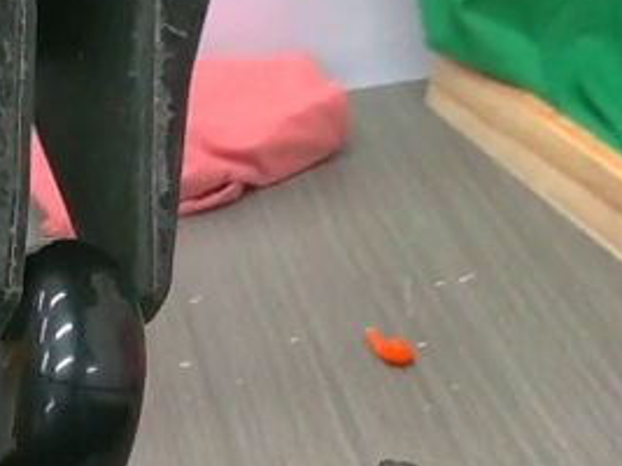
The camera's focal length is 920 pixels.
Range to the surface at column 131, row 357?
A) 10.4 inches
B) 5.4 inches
B)

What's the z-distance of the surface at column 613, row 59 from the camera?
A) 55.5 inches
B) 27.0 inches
B)

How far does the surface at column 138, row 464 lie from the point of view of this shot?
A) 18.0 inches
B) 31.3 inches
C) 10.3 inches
A)

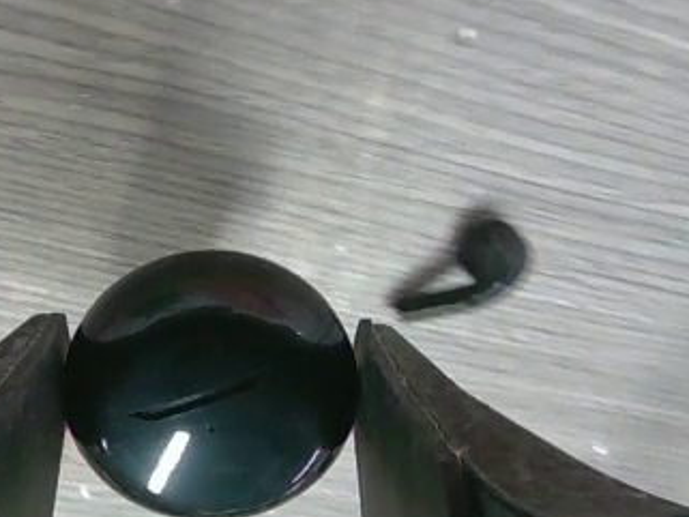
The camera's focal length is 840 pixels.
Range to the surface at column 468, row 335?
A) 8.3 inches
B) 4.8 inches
A)

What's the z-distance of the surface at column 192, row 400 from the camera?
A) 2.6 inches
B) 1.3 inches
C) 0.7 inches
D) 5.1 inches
D)

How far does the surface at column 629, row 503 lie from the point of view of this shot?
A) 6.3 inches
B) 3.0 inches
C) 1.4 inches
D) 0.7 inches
B)

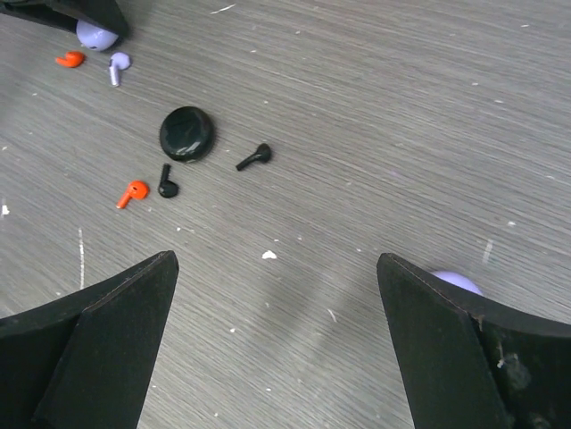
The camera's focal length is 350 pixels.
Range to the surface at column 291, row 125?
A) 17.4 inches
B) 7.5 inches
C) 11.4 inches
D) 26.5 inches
C)

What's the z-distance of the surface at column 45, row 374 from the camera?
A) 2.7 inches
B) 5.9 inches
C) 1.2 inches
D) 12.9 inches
A)

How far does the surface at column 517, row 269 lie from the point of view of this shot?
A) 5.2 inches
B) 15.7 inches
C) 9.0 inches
C)

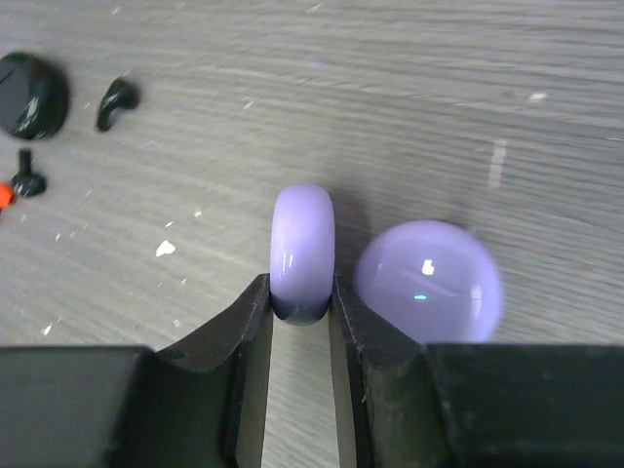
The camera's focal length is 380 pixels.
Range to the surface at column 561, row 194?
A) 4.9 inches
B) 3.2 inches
A)

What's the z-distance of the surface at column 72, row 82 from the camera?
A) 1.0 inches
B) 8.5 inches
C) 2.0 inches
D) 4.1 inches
B)

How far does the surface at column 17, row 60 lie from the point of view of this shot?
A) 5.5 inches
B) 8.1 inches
B)

